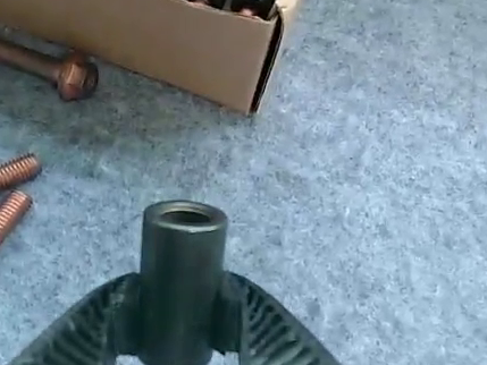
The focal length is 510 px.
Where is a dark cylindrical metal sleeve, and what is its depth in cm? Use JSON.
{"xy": [185, 232], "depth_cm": 10.9}
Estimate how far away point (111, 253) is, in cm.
20.1
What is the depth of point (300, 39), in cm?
24.5
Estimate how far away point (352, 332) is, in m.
0.196
